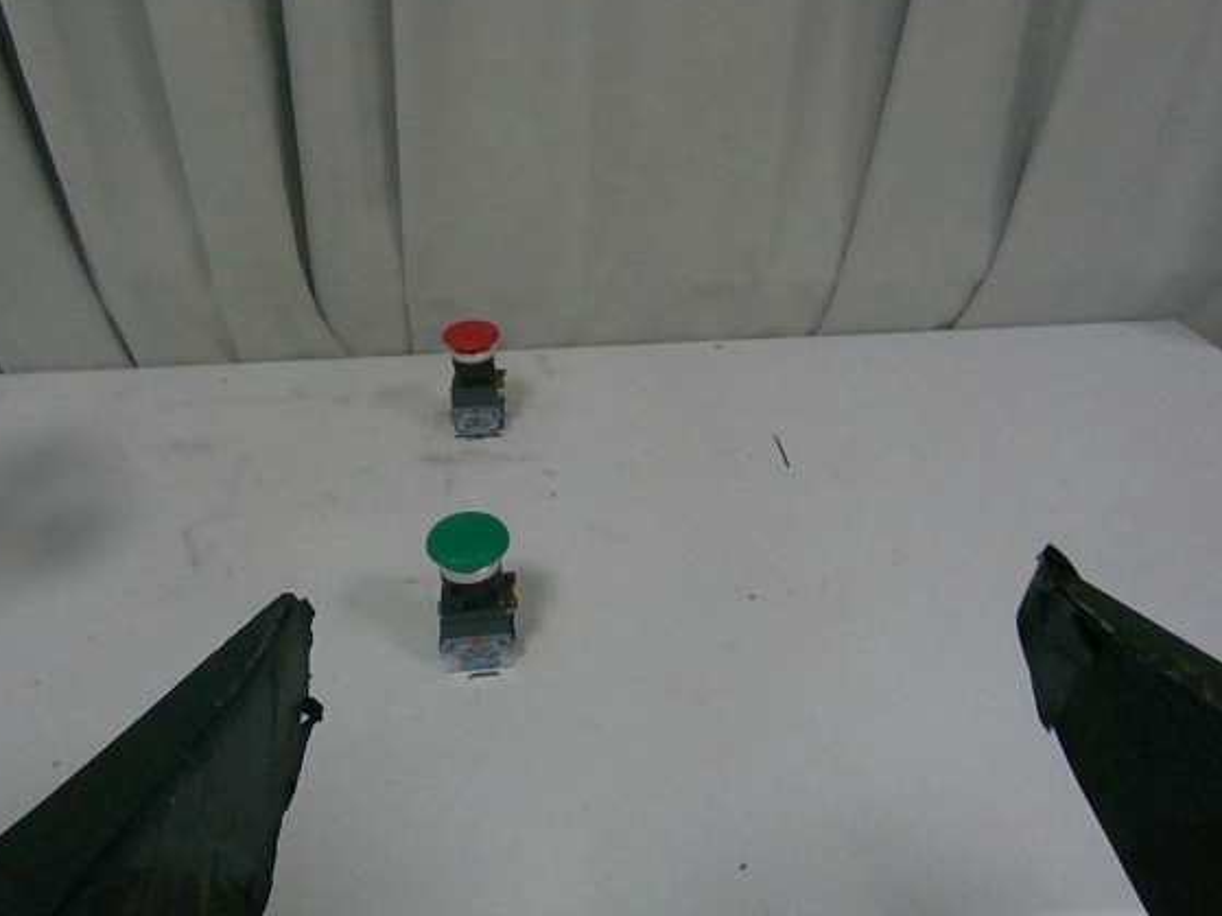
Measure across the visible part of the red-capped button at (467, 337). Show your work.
Real size ≈ 3.6 cm
Opposite edges: (442, 337), (497, 337)
Apparent size = 497 - 442 = 55 px
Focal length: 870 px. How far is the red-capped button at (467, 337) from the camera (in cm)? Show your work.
Distance = focal length × real size / apparent size = 870 × 3.6 / 55 = 56.9 cm
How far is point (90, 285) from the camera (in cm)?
66.3
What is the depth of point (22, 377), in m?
0.700
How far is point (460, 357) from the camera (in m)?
0.573
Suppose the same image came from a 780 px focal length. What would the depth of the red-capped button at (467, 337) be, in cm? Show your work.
Distance = focal length × real size / apparent size = 780 × 3.6 / 55 = 51.1 cm
